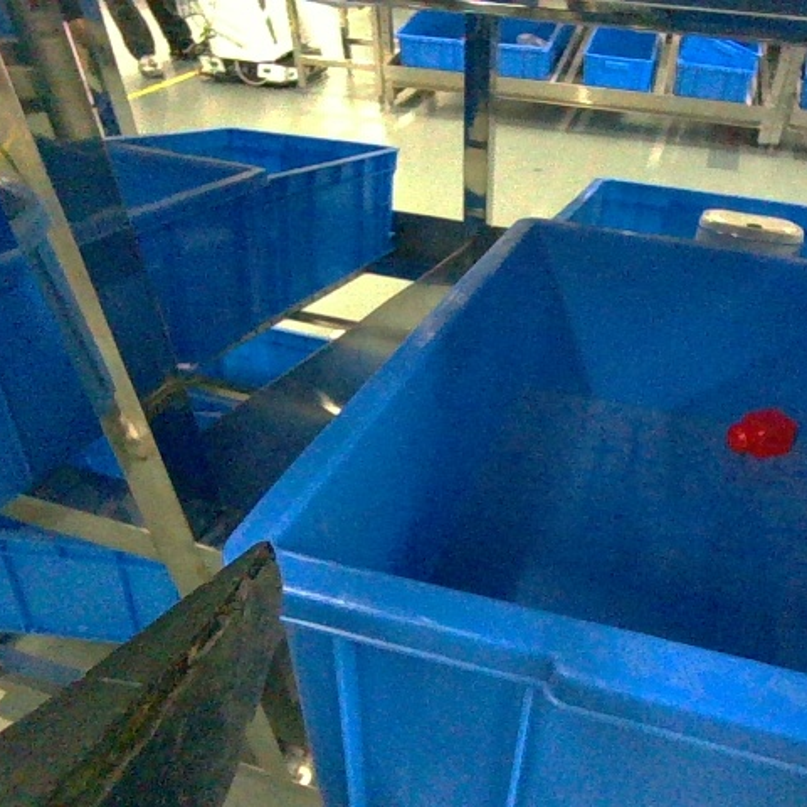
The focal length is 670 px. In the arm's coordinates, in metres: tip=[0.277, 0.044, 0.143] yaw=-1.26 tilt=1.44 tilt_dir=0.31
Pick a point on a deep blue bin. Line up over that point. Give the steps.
Deep blue bin: at (557, 666)
Spot straight below the gripper: below the image
Gap right in the image ≈ 0.010 m
Gap up in the image ≈ 0.043 m
Image right, in the arm's axes = (cos(yaw), sin(yaw)) = (cos(-1.26), sin(-1.26)) = (0.306, -0.952)
Image up, in the arm's axes = (-sin(yaw), cos(yaw)) = (0.952, 0.306)
Move = gap right * image right + gap up * image up = 0.010 * (0.306, -0.952) + 0.043 * (0.952, 0.306) = (0.044, 0.004) m
Target = tip + move = (0.277, 0.044) + (0.044, 0.004) = (0.321, 0.048) m
Length of the move = sqrt(0.044^2 + 0.004^2) = 0.044 m
Lined up to begin with (within 0.02 m)? 0.044 >= 0.02, so no
